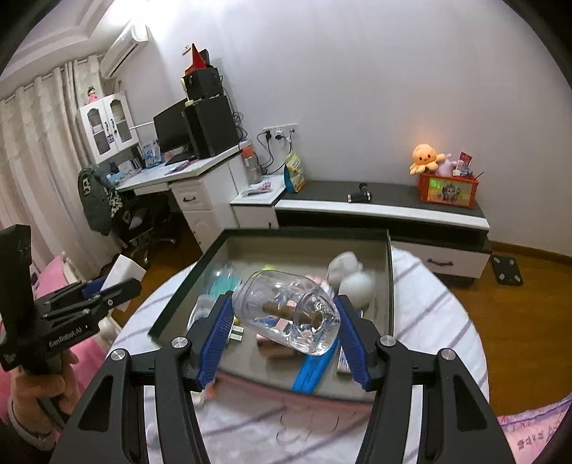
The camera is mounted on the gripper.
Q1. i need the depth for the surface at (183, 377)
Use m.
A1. About 0.061 m.

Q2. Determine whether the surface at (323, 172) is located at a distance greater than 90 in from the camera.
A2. No.

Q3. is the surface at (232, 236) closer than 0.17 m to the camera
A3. No.

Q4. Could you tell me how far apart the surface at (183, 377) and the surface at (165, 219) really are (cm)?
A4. About 203.5 cm.

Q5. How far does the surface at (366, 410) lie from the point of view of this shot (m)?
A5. About 0.154 m.

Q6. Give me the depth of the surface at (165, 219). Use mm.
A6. About 1800 mm.

